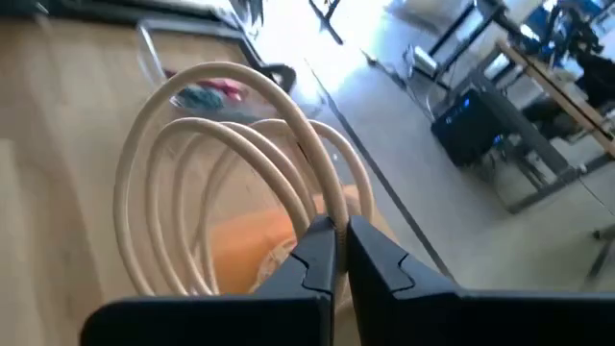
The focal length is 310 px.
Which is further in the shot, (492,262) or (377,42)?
(377,42)

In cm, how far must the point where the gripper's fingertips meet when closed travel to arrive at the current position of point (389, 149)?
235.2

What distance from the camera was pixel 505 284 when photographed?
208.2 centimetres

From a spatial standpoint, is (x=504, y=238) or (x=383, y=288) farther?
(x=504, y=238)

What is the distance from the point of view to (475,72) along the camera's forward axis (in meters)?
2.562

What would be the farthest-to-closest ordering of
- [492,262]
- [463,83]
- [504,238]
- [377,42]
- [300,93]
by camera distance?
[377,42]
[463,83]
[504,238]
[492,262]
[300,93]

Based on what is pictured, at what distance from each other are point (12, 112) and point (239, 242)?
0.296 metres

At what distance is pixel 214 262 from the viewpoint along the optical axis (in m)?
0.359

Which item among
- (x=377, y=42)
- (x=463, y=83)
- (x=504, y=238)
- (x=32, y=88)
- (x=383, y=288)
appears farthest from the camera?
(x=377, y=42)

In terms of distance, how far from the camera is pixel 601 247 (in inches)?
123.47

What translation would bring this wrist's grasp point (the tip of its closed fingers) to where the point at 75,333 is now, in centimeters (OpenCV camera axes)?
(-21.7, 11.9, 15.8)

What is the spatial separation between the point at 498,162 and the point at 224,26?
2.971 meters

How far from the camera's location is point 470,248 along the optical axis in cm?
211.9

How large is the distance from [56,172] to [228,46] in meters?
0.403

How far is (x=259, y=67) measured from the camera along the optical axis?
0.599m

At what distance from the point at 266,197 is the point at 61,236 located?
0.775 feet

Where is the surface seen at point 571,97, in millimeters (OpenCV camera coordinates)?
(1781, -532, 2128)

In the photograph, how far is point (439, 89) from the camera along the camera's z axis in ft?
11.118

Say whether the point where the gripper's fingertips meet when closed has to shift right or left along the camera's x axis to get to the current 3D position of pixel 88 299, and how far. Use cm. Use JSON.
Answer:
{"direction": "left", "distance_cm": 21.8}

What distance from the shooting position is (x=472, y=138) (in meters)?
2.543

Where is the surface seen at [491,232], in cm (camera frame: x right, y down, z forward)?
(136.2, 44.1, 236.6)

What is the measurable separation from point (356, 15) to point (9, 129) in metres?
4.113

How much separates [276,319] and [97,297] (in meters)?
0.337

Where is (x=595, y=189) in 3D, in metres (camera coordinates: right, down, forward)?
(3.335, 0.182, 3.645)

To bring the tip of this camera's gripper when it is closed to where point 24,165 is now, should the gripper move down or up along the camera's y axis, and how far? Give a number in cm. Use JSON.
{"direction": "up", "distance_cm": 2.8}

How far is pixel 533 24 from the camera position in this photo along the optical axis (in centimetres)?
401.0
